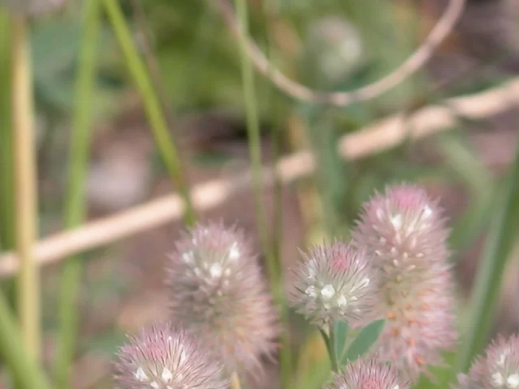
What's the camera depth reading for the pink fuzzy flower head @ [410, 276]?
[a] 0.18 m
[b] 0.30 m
a

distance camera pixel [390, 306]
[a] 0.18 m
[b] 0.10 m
a

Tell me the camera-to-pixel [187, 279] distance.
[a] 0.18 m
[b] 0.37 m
a

